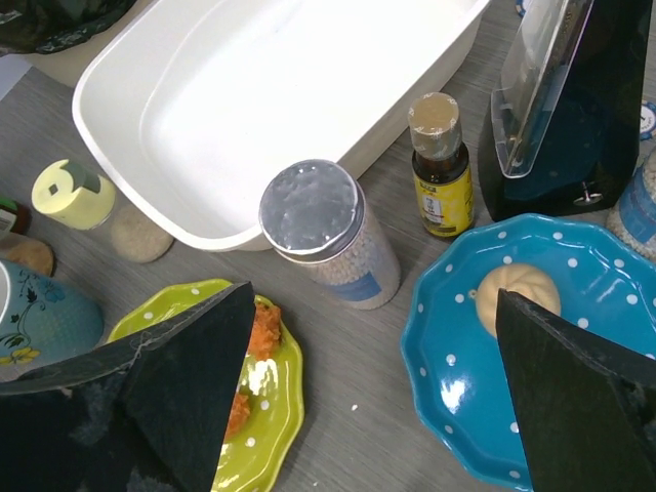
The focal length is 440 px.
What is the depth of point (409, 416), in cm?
33.5
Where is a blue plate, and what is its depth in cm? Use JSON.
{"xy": [619, 302], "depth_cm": 32.3}
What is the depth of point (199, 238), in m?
0.33
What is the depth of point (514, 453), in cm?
30.5
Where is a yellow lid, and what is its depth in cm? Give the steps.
Pixel: (73, 194)
Endpoints: (60, 221), (86, 169)
Size in the image = sqrt((86 - 60)**2 + (221 - 169)**2) = 58 px
Actual size ~ 4.5 cm
Distance = focal length * actual size / size in the image = 440 * 4.5 / 58 = 34.1 cm
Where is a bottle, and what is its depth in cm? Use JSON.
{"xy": [441, 154], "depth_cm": 25.4}
